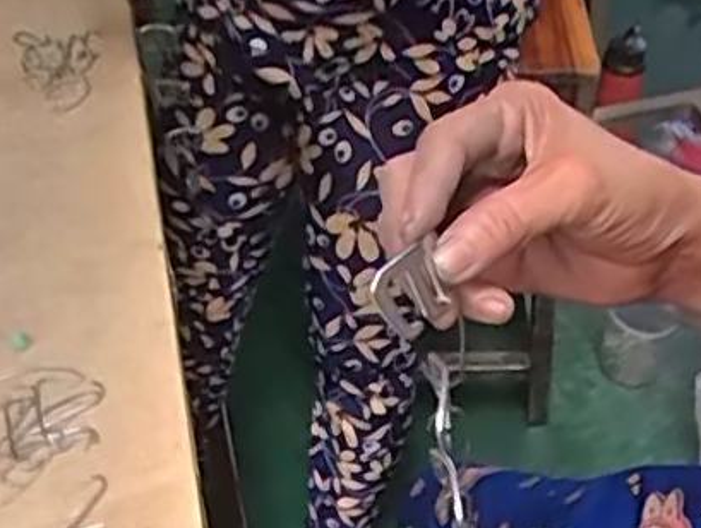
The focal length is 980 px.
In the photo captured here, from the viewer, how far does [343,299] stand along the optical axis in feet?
3.253

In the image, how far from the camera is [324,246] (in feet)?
3.218

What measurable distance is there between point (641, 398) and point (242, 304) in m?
0.704

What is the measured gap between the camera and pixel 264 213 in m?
1.108

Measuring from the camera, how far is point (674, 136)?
173.9 centimetres

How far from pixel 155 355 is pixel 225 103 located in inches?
20.70

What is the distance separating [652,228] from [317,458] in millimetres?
913

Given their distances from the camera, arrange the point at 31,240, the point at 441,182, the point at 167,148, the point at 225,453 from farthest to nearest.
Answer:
the point at 225,453 > the point at 167,148 > the point at 31,240 > the point at 441,182

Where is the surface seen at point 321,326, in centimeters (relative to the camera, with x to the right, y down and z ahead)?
(-3.0, 6.6, 103.5)

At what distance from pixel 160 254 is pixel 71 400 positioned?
0.119 metres

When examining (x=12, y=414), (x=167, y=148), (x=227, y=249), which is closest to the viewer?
(x=12, y=414)

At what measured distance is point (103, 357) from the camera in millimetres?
542

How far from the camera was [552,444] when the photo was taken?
59.21 inches

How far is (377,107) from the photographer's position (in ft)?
3.024

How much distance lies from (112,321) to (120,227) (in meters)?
0.087

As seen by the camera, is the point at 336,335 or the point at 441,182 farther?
the point at 336,335

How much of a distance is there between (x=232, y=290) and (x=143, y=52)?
1.251ft

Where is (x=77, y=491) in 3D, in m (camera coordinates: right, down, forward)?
(-0.133, 0.111, 0.485)

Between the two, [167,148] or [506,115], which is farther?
[167,148]

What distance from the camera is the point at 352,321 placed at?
101.0 centimetres

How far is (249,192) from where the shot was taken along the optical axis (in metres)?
1.077

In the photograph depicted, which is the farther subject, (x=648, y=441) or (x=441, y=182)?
(x=648, y=441)

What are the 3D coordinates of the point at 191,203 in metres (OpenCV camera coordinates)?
(-0.168, -0.064, 1.051)
